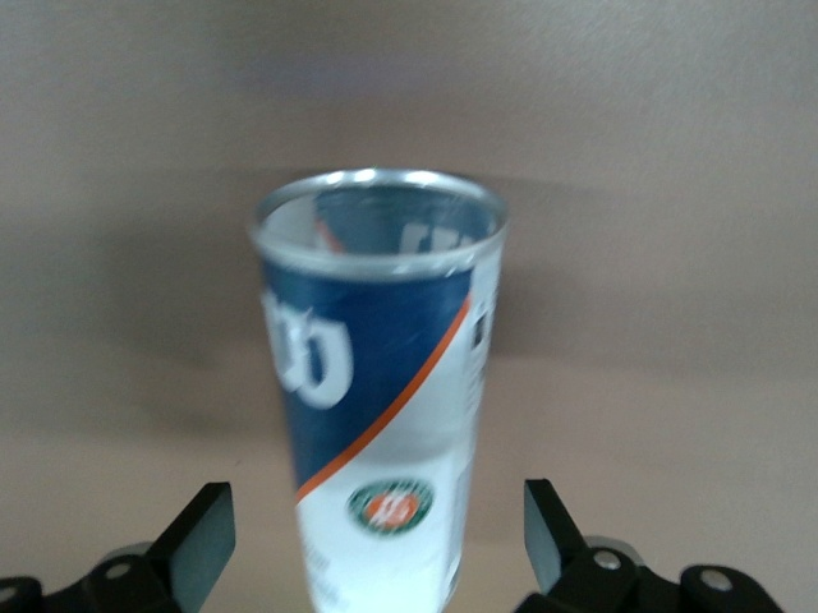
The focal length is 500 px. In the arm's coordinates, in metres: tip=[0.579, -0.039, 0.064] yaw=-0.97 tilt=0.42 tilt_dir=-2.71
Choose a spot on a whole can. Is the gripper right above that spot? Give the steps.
Whole can: at (378, 443)
Going straight down, the gripper lands at: (379, 488)
Error right in the picture: about 0.001 m
Error up in the picture: about 0.022 m
Picture right, in the arm's axes = (cos(yaw), sin(yaw)) = (cos(-0.97), sin(-0.97)) = (0.565, -0.825)
Picture up, in the arm's axes = (-sin(yaw), cos(yaw)) = (0.825, 0.565)
Move = error right * picture right + error up * picture up = 0.001 * (0.565, -0.825) + 0.022 * (0.825, 0.565) = (0.019, 0.012) m
Target = tip + move = (0.579, -0.039) + (0.019, 0.012) = (0.598, -0.027) m
Distance to move = sqrt(0.019^2 + 0.012^2) = 0.022 m
Lined up (within 0.02 m)? 0.022 >= 0.02, so no
